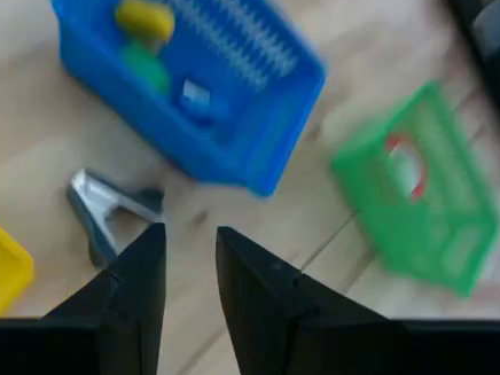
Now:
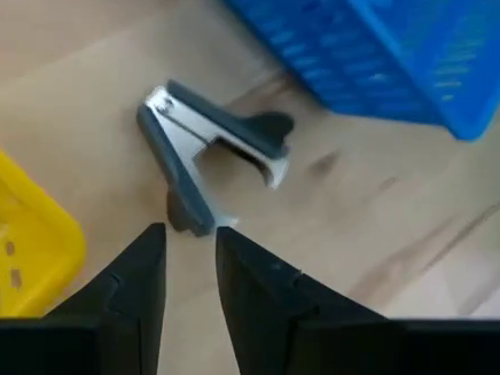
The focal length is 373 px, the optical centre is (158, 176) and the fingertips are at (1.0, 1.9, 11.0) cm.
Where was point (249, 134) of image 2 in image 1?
[138, 201]
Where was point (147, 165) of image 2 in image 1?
[73, 226]
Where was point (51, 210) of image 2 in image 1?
[15, 250]
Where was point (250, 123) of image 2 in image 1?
[140, 193]
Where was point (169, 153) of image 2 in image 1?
[87, 215]
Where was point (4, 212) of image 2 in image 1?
out of view
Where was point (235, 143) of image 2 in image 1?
[130, 208]
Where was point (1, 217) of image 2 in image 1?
out of view
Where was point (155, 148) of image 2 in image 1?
[78, 213]
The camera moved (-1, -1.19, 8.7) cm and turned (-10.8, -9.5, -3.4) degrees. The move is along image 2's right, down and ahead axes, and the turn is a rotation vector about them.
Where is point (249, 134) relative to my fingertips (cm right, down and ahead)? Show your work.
In image 1: (138, 201)
Lens distortion: small
Without the rotation = (138, 201) rotated by (10.8, 9.5, 3.4) degrees = (201, 131)
Shift in x = 201 − 249 = -48 px
Pixels from centre = 201 − 158 = 43 px
Depth = (focal length × move right − pixels from centre × move ahead) / shift = (373 × (-1) − 43 × 8.7) / (-48) = (-373 − 374.1) / (-48) = -747.1 / (-48) = 15.6 cm
Right of the camera = (x − centre x) × depth / focal length = (249 − 158) × 15.6 / 373 = 3.8 cm
Down from the camera = (y − centre y) × depth / focal length = (134 − 176) × 15.6 / 373 = -1.8 cm
From the fingertips = (right, down, depth) − fingertips = (3.8, -1.8, 15.6) − (1.0, 1.9, 11.0) = (2.8, -3.7, 4.6) cm
Is that point where the fingertips would close? no
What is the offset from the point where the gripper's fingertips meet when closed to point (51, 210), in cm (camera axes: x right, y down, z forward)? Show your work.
In image 1: (15, 250)
Lens distortion: small
Without the rotation = (15, 250) rotated by (10.8, 9.5, 3.4) degrees = (82, 171)
Shift in y = 171 − 210 = -39 px
Pixels from centre = 171 − 176 = -5 px
Depth = (focal length × move down − pixels from centre × move ahead) / shift = (373 × (-1.19) − (-5) × 8.7) / (-39) = (-443.87 − (-43.5)) / (-39) = -400.37 / (-39) = 10.3 cm
Right of the camera = (x − centre x) × depth / focal length = (51 − 158) × 10.3 / 373 = -3.0 cm
Down from the camera = (y − centre y) × depth / focal length = (210 − 176) × 10.3 / 373 = 0.9 cm
From the fingertips = (right, down, depth) − fingertips = (-3.0, 0.9, 10.3) − (1.0, 1.9, 11.0) = (-4.0, -1.0, -0.7) cm
Is that point where the fingertips would close? maybe
